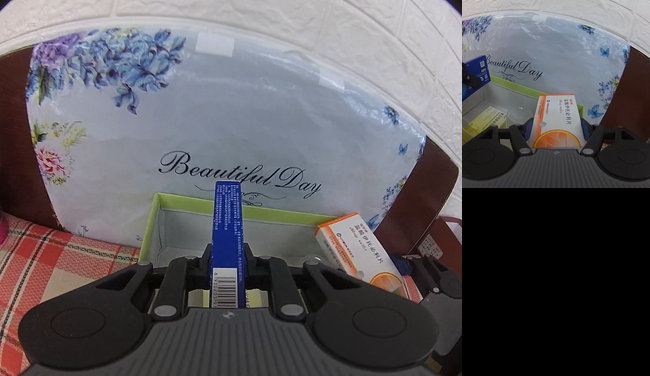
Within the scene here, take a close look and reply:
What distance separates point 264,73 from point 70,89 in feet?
0.568

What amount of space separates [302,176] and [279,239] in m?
0.089

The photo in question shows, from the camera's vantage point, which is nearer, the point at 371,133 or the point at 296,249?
the point at 371,133

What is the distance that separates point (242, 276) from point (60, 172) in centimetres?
22.2

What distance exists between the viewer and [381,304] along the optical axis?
0.172 ft

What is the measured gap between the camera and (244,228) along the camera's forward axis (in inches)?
9.77

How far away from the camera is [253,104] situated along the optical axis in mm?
169

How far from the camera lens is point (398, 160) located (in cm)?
21.1

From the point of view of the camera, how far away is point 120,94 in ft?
0.495

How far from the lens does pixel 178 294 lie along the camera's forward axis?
7.0 centimetres

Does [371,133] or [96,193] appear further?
[96,193]

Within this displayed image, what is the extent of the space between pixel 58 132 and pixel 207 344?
0.223 meters

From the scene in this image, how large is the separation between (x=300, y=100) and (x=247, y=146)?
6.5 cm

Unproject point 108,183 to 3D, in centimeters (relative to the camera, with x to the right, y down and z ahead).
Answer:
(-12.8, -1.3, 20.4)

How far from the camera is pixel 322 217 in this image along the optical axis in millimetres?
250

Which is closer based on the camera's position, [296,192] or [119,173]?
[119,173]

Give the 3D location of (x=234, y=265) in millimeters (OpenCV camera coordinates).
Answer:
(3, 36, 109)

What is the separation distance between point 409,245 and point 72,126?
2.012 feet

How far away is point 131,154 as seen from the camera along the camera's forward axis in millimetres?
187

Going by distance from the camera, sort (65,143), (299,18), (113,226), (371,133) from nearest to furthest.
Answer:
1. (299,18)
2. (65,143)
3. (371,133)
4. (113,226)

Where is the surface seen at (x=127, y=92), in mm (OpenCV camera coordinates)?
(-84, -87, 150)

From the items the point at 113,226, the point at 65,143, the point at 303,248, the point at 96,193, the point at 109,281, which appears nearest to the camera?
the point at 109,281

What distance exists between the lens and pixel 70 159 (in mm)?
178
